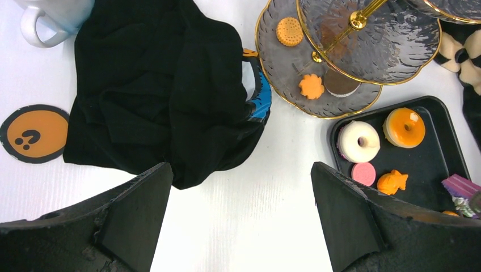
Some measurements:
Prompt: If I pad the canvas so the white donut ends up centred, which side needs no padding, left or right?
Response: left

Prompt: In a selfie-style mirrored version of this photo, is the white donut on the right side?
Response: no

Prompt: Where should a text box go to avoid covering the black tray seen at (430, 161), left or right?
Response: left

